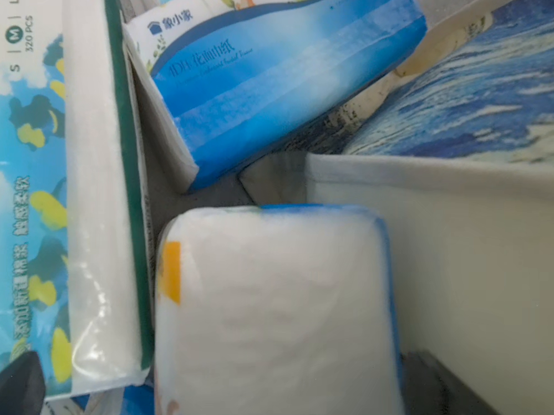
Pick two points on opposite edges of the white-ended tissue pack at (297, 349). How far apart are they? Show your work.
True span ≈ 6.2 cm
Edges: (156, 349), (397, 349)
Span in the image = 397 − 156 = 241 px
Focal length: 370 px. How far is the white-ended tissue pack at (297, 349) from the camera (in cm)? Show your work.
Distance from the camera = focal length × true span / span in the image = 370 × 6.2 / 241 = 9.5 cm
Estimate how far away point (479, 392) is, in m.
0.086
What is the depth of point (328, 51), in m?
0.165
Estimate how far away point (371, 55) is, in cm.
16.9
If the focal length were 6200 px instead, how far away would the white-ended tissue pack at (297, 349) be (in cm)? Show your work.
Distance from the camera = focal length × true span / span in the image = 6200 × 6.2 / 241 = 159.5 cm
